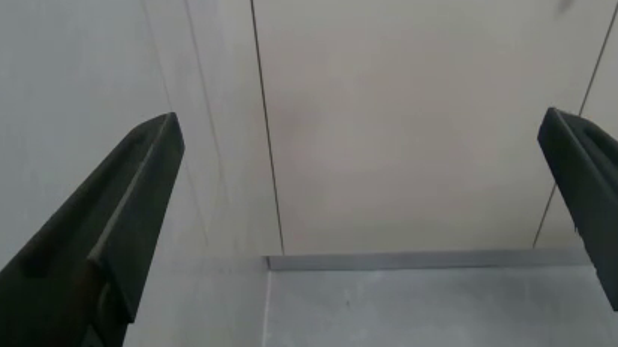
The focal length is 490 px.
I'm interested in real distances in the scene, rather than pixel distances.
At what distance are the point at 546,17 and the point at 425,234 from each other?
0.356 meters

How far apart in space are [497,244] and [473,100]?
0.293 meters

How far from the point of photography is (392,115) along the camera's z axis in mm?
574

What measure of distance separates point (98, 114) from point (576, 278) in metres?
0.855

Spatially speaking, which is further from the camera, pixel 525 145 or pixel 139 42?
pixel 525 145

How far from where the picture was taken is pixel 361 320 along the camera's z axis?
81.1 cm

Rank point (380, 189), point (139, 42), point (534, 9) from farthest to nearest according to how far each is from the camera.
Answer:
point (380, 189)
point (534, 9)
point (139, 42)

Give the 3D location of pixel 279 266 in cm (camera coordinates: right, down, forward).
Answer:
(-4.9, 15.7, 84.1)

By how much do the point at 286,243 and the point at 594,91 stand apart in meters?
0.460

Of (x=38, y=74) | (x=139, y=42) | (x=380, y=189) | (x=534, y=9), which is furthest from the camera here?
(x=380, y=189)

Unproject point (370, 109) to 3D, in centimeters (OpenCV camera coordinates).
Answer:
(7.3, -7.6, 57.1)

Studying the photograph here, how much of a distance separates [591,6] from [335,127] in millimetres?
303

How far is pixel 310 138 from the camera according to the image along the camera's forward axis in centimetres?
60.6

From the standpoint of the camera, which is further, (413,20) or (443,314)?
(443,314)

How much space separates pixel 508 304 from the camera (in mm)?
818

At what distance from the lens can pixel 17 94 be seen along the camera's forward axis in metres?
0.171

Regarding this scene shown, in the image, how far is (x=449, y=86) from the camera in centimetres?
54.1

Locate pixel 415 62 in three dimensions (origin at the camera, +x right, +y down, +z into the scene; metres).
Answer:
(0.116, -0.122, 0.522)

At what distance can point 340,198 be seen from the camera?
67.4 centimetres

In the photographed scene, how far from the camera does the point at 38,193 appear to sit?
18.3cm

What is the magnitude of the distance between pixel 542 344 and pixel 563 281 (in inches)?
5.07

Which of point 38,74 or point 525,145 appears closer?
point 38,74

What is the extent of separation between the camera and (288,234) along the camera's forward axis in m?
0.729
